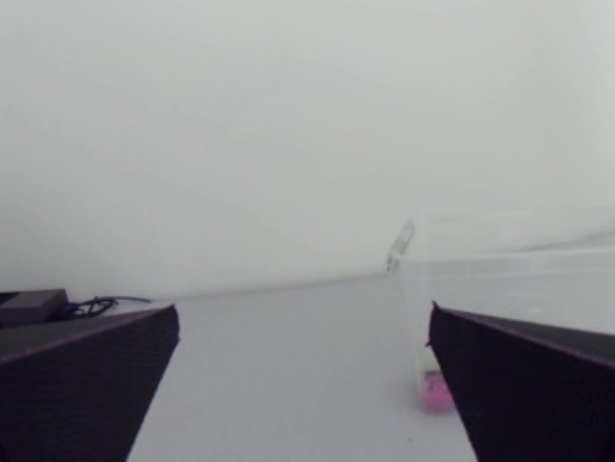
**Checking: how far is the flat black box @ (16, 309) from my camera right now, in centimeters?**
64.3 cm.

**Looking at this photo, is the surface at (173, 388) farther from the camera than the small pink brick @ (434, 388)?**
Yep.

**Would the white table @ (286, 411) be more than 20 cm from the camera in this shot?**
Yep.

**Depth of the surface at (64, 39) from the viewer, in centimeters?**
67.2 cm.

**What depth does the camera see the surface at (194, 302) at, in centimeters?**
77.2 cm.

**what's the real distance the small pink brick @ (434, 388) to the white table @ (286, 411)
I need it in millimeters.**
162 mm.

